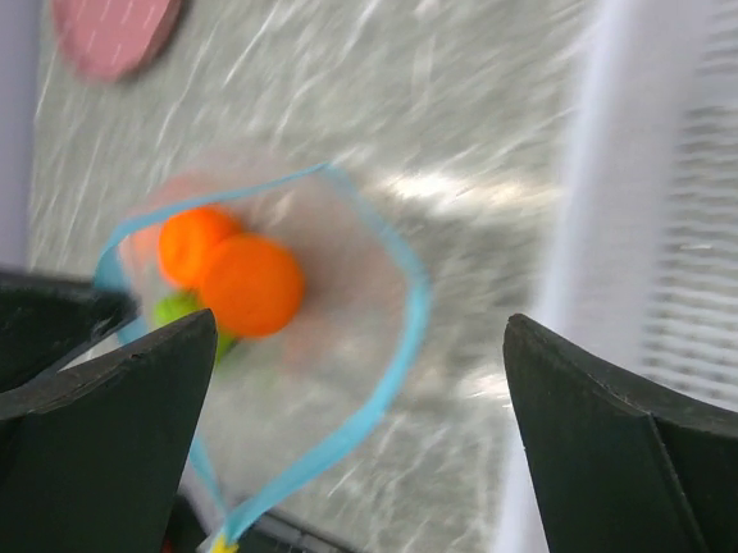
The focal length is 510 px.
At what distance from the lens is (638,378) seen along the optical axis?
0.313 ft

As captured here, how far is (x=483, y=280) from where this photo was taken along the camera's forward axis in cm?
34.0

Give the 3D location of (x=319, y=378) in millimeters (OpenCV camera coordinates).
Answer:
(-40, 82, 409)

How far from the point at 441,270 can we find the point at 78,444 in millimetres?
290

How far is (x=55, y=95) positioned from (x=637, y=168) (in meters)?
0.62

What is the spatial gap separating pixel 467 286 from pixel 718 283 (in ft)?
0.47

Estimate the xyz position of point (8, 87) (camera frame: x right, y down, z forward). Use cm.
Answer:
(-43.2, -22.7, 59.5)

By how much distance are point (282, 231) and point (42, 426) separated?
0.35m

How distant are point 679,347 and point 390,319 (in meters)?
0.19

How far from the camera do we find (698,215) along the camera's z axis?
274mm

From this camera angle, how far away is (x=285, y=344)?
42.5cm

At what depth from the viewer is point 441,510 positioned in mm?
362

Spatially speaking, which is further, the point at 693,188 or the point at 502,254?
the point at 502,254

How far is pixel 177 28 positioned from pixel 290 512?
0.46 meters

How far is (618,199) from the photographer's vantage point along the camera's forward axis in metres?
0.30

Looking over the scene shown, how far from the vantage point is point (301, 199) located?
412 mm

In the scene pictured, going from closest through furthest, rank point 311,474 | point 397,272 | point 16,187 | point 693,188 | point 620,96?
point 620,96
point 693,188
point 397,272
point 311,474
point 16,187

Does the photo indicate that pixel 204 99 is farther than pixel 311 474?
Yes

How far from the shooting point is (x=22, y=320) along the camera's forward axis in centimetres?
18.5

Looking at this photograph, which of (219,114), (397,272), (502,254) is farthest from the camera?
(219,114)

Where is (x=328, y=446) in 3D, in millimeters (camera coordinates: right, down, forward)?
(-32, 136, 408)

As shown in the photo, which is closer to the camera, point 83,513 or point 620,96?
point 83,513

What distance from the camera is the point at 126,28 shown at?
496 millimetres
